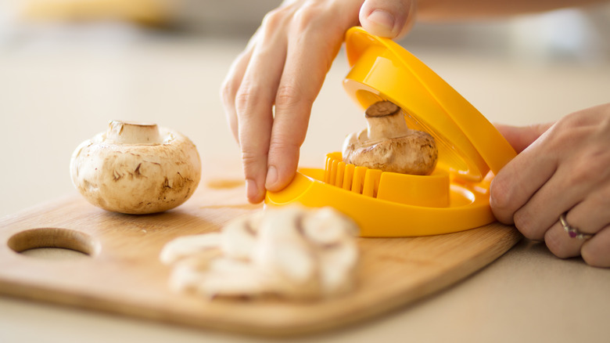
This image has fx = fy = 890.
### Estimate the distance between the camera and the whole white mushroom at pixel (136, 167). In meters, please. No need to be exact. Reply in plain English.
Close to 0.42 m.

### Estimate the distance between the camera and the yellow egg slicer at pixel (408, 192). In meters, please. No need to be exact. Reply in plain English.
Close to 0.42 m.

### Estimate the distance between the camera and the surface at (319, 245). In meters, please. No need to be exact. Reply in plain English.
Close to 0.34 m.

